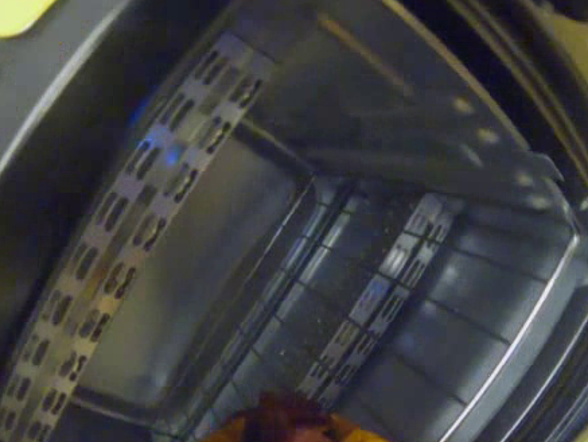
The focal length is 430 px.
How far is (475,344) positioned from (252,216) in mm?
188

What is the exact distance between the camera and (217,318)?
283 mm

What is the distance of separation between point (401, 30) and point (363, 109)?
0.173 ft

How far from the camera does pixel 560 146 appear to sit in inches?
3.82

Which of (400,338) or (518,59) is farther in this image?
(400,338)

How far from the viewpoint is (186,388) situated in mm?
264

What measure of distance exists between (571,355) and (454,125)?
9.3cm

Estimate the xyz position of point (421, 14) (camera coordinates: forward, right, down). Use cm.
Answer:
(8.1, 2.8, -5.2)

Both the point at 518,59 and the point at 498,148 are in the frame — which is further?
the point at 498,148

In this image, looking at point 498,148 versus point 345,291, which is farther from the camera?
point 345,291

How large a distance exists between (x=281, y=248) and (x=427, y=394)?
6.10 inches

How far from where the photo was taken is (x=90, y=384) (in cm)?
28.0

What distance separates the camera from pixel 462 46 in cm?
8.5

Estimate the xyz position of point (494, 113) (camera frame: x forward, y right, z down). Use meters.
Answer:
(0.099, 0.051, -0.032)

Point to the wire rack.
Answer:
[355,301]

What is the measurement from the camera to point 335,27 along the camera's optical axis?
0.099 meters

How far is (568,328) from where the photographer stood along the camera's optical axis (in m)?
0.120

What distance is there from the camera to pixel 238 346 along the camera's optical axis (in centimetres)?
24.8
